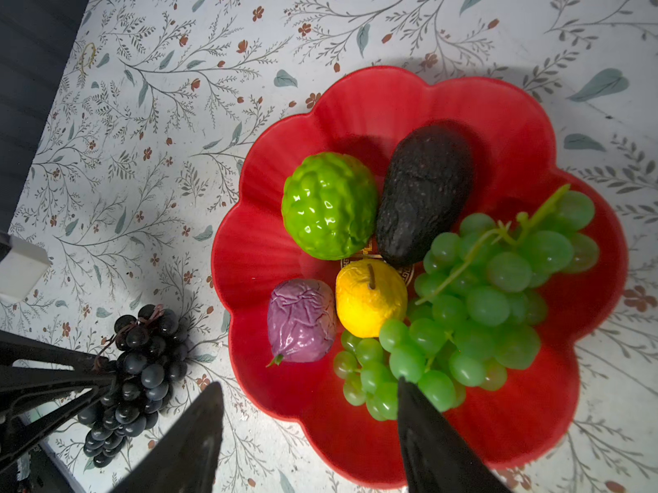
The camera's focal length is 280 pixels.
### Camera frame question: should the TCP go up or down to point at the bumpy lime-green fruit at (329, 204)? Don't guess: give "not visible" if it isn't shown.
Up

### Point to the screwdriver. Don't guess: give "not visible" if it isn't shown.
not visible

